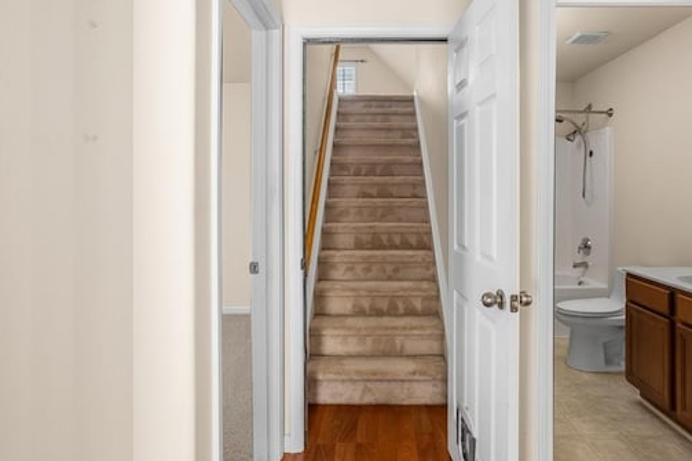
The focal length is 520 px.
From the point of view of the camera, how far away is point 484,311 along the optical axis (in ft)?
6.37

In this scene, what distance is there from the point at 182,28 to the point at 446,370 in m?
2.50

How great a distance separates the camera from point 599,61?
4282 millimetres

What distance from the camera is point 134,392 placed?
1.33 meters

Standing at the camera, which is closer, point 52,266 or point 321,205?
point 52,266

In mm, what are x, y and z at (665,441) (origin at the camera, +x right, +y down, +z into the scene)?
(1653, 1090, 2600)

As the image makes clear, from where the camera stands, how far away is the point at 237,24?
4.40 meters

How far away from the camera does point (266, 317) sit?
252 cm

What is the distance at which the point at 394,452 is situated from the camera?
8.36 ft

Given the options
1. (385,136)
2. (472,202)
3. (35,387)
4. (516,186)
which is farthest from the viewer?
(385,136)

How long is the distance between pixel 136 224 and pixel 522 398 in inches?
60.1

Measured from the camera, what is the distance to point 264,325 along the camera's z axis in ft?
8.26

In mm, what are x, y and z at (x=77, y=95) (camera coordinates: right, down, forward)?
(-577, -291, 1159)

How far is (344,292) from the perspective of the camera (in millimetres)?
3720

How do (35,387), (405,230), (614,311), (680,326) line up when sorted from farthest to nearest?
(405,230) > (614,311) > (680,326) > (35,387)

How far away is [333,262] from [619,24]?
258 centimetres

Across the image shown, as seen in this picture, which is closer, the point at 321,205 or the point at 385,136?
the point at 321,205

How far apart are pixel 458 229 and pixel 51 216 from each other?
1678mm

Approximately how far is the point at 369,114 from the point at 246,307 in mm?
2599

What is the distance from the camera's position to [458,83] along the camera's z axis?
231 cm

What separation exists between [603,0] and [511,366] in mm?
1475

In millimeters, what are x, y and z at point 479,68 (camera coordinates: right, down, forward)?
(512, -621, 1959)

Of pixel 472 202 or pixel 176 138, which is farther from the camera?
pixel 472 202
